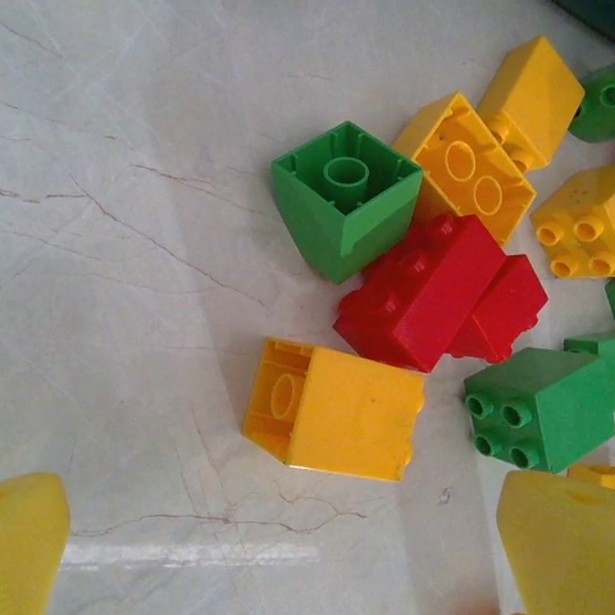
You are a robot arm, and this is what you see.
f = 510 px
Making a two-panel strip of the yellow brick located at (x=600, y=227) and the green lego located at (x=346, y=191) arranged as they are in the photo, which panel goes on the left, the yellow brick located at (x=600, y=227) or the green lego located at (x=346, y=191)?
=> the green lego
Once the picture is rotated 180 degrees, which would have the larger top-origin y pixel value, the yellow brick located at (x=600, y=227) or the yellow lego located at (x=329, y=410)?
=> the yellow brick
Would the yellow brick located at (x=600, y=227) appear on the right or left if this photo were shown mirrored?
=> left
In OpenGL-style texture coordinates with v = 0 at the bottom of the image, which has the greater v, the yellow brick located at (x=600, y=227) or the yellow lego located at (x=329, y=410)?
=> the yellow brick
